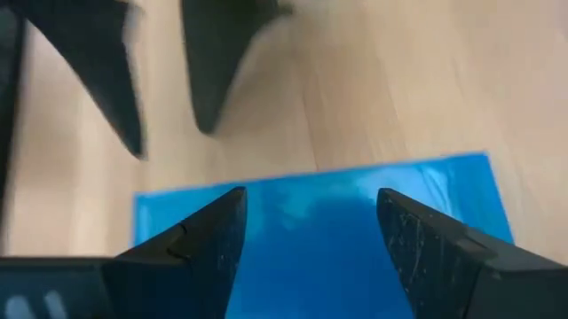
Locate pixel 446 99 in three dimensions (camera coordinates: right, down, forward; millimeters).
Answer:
(85, -31, 147)

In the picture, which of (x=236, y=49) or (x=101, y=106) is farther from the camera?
(x=236, y=49)

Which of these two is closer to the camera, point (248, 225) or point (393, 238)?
point (393, 238)

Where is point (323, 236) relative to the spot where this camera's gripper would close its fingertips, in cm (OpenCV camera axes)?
(0.9, 1.8, 2.8)

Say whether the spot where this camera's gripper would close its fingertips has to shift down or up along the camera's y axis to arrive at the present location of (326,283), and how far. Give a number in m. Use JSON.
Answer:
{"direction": "down", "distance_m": 0.039}

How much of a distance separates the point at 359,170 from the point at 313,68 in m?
0.064

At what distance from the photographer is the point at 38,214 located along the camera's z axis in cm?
16.2

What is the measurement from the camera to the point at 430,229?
0.071m

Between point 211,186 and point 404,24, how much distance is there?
141 mm

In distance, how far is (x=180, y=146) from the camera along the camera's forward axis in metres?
0.162

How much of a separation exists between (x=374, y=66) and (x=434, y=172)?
0.066 metres

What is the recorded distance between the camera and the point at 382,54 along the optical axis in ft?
0.524

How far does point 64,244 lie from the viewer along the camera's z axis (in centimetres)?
15.5

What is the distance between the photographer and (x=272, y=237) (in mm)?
140

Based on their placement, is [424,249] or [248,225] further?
[248,225]

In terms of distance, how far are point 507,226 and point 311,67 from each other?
0.123 m

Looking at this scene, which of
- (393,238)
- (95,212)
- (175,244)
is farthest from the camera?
(95,212)

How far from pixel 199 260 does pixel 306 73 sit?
0.127m

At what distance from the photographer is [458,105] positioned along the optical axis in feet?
0.477

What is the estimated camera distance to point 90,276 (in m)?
0.035

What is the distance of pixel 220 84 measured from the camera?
0.142 m

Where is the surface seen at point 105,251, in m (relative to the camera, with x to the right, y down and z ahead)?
(-0.094, 0.049, 0.150)

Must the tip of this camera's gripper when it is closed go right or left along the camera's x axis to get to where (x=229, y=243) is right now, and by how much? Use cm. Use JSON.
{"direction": "left", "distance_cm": 2.6}

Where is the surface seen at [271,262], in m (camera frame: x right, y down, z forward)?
(-0.006, 0.050, 0.137)

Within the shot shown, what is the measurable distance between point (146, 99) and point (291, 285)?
5.31 inches

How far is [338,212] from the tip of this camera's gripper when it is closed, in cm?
3.5

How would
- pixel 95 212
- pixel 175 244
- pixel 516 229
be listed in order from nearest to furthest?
pixel 175 244 < pixel 516 229 < pixel 95 212
